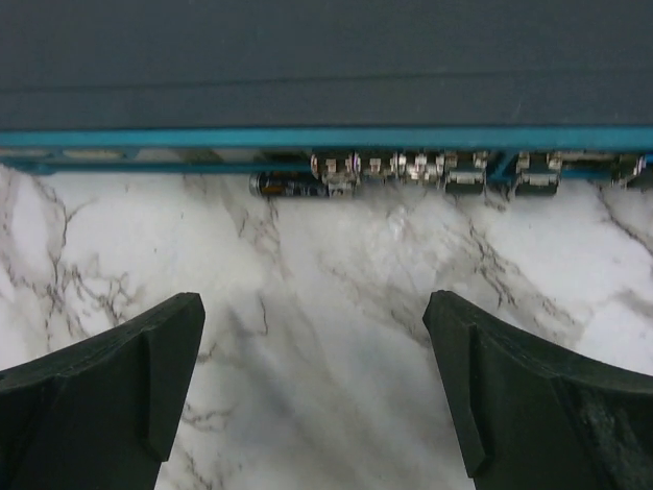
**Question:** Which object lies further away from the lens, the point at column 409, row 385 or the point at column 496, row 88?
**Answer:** the point at column 409, row 385

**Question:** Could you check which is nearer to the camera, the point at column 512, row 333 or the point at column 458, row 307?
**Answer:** the point at column 512, row 333

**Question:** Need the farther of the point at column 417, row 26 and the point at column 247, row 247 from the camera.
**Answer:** the point at column 247, row 247

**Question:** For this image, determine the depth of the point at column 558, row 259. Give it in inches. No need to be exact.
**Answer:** 6 inches

